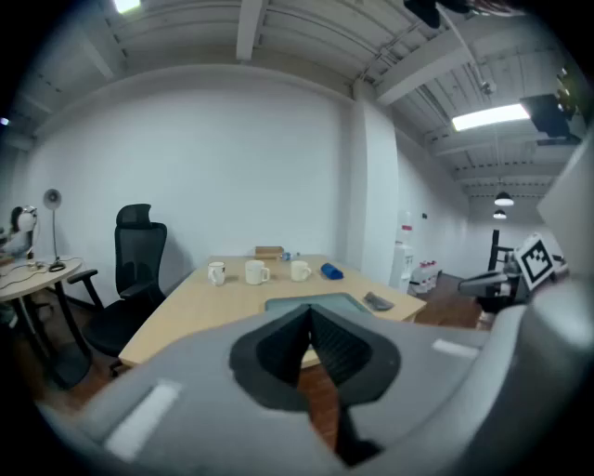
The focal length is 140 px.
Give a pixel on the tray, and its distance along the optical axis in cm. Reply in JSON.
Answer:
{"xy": [319, 299], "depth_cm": 50.4}

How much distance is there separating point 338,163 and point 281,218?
2.739 feet

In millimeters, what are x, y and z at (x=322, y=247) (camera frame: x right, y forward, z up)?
(220, 1381, -110)

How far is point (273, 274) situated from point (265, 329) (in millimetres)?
683

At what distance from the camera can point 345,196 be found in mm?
1420

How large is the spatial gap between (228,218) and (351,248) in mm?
1174

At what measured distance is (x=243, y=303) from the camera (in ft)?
1.396

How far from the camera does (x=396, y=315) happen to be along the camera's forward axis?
0.399m

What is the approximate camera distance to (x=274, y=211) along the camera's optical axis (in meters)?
1.163

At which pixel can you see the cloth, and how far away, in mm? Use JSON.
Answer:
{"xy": [378, 300], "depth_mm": 491}

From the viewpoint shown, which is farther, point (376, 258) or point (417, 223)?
point (417, 223)

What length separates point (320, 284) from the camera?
25.57 inches

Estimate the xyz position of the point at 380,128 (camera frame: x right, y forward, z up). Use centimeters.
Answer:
(91.7, 124.6, 124.7)

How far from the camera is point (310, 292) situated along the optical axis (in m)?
0.568

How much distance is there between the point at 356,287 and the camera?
0.640 meters

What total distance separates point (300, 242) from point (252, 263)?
0.719 m

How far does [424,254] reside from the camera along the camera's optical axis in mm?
2399

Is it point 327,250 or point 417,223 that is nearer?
point 327,250

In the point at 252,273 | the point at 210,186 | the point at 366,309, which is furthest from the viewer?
the point at 210,186
